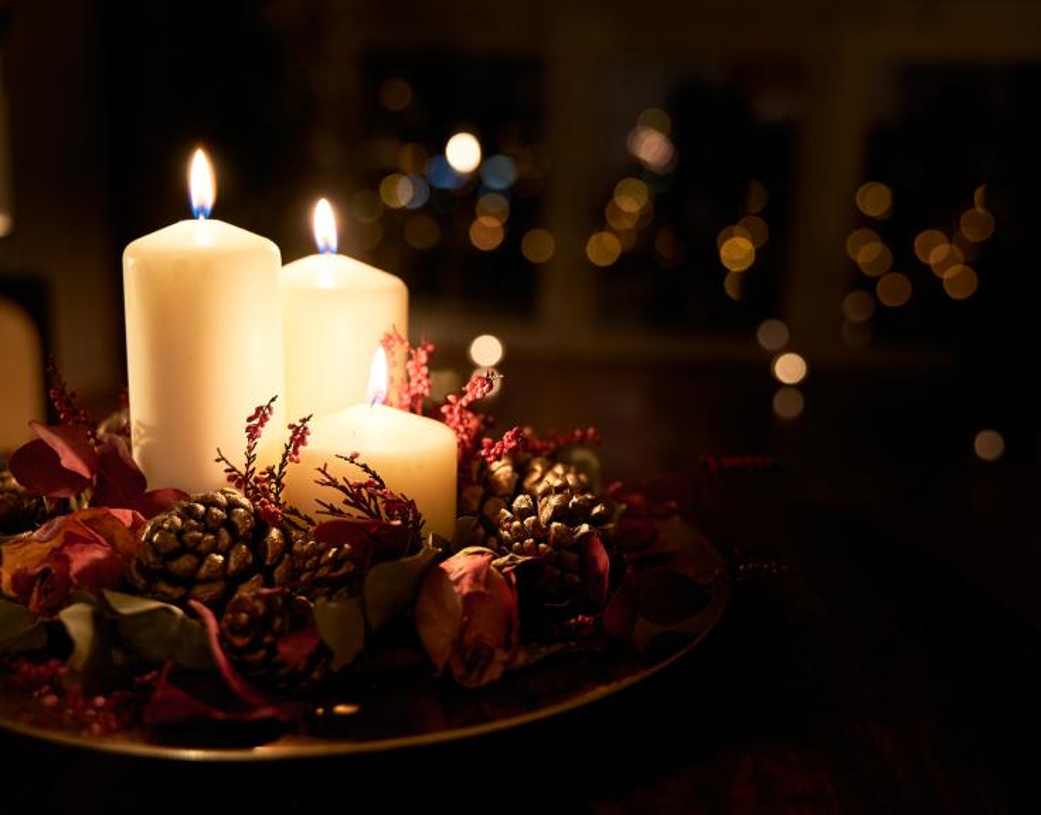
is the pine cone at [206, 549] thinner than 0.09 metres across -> yes
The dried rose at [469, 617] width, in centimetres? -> 3.9
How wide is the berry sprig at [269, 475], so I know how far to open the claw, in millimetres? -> 31
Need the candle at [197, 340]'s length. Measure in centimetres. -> 14.7
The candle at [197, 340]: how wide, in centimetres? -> 6.7
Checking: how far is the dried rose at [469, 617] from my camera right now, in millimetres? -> 561
